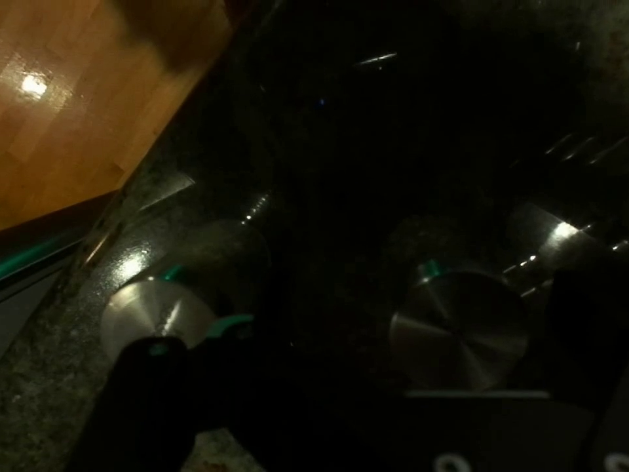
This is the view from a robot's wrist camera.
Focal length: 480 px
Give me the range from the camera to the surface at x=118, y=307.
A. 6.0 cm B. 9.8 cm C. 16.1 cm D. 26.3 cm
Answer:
C.
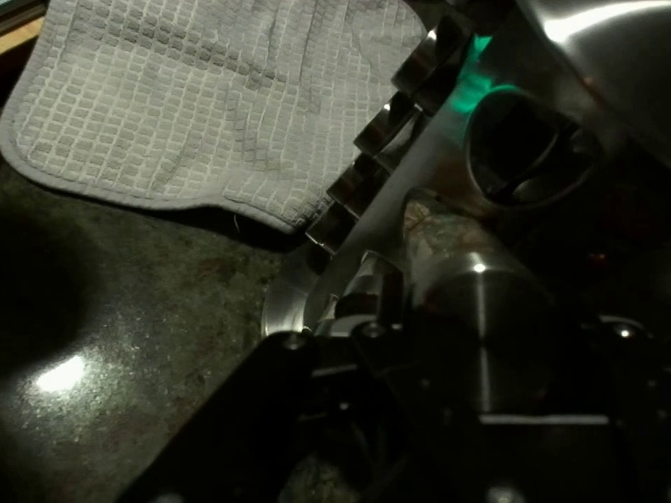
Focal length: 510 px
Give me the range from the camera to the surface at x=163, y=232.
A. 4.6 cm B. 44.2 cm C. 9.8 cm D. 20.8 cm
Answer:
B.
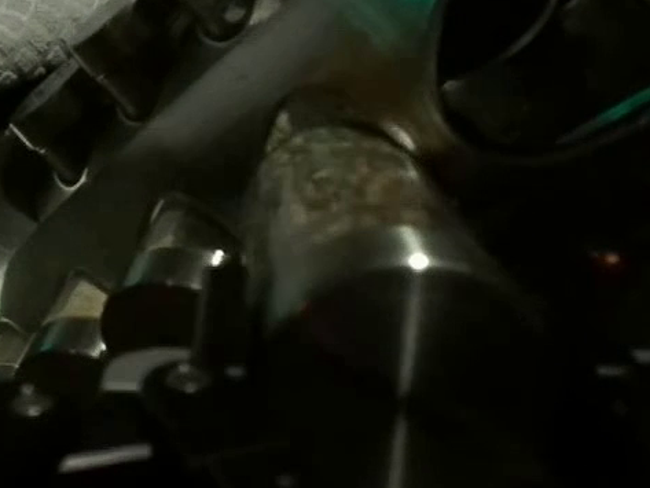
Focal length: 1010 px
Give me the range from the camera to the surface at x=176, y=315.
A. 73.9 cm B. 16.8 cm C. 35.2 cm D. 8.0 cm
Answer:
B.
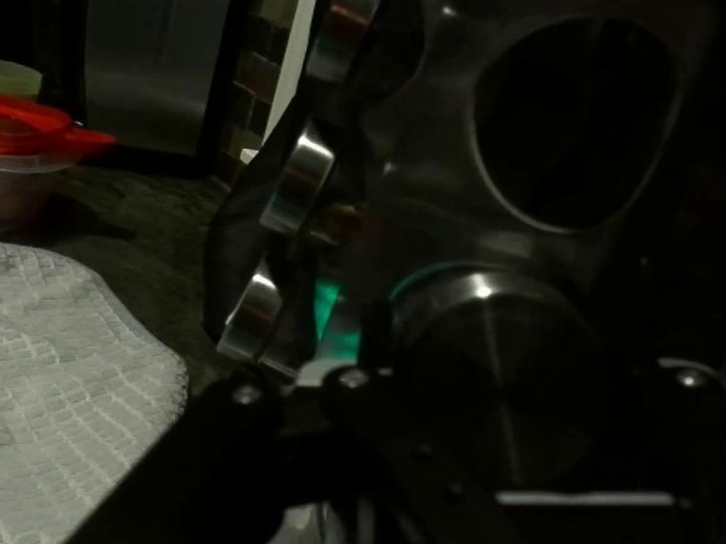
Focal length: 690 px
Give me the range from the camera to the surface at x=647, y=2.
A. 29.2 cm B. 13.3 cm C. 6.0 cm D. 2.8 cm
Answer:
B.
